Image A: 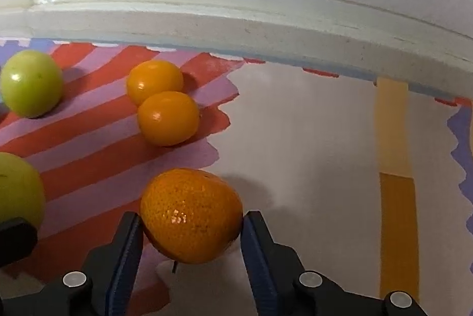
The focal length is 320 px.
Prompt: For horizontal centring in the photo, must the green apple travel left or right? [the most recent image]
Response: right

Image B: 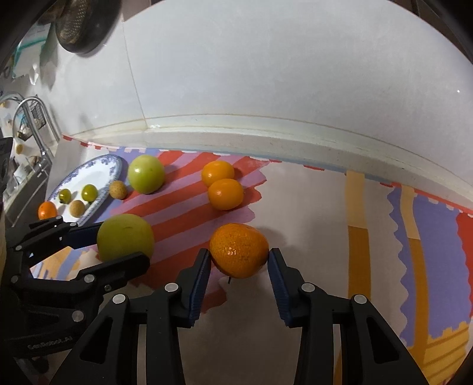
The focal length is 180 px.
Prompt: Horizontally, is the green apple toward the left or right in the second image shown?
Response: left

